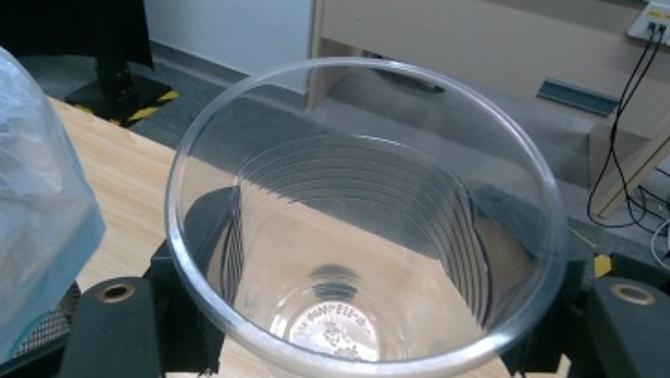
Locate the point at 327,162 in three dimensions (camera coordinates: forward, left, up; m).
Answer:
(0.136, 0.003, 0.009)

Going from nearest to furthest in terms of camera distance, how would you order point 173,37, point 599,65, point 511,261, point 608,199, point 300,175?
1. point 511,261
2. point 300,175
3. point 599,65
4. point 608,199
5. point 173,37

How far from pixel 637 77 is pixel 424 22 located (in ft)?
2.054

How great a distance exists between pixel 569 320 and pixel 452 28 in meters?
1.378

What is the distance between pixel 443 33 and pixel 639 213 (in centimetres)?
97.2

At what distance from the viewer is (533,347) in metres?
0.077

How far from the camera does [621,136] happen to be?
1321 mm

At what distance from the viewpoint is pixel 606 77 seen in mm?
1206

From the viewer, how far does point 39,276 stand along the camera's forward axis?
147 millimetres

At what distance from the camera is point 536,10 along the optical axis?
1170 mm

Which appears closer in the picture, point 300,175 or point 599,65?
point 300,175

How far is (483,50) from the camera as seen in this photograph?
130.2 cm

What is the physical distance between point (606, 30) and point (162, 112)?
1541mm

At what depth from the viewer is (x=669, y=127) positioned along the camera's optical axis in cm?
121.5

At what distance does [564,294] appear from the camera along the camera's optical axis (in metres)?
0.074

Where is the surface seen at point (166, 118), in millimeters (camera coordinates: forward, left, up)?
(1589, 689, 288)

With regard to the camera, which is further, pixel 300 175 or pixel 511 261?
pixel 300 175

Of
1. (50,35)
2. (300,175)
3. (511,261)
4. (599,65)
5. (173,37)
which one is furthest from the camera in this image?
(173,37)

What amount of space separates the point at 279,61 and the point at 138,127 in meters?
0.630

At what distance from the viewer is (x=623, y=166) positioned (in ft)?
4.433

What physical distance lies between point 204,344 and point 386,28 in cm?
145.3

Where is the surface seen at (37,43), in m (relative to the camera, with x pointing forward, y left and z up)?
(1.532, 1.197, 0.588)

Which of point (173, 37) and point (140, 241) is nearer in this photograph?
point (140, 241)
